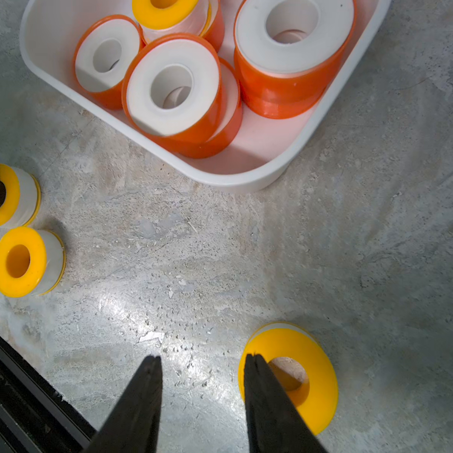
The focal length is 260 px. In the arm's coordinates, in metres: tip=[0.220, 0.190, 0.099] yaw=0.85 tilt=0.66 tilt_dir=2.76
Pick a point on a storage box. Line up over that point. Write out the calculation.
Storage box: at (226, 178)
Spot straight below the gripper: (231, 319)
Error right in the image ≈ 0.007 m
Error up in the image ≈ 0.079 m
Image right, in the arm's axes = (cos(yaw), sin(yaw)) = (cos(0.85), sin(0.85)) = (0.660, 0.751)
Image up, in the arm's axes = (-sin(yaw), cos(yaw)) = (-0.751, 0.660)
Move = error right × image right + error up × image up = 0.007 × (0.660, 0.751) + 0.079 × (-0.751, 0.660) = (-0.055, 0.057) m
Target = tip + move = (0.220, 0.190) + (-0.055, 0.057) = (0.165, 0.247) m
Distance to move = √((-0.055)² + 0.057²) = 0.079 m
Lined up to begin with (within 0.02 m)? 0.079 ≥ 0.02, so no
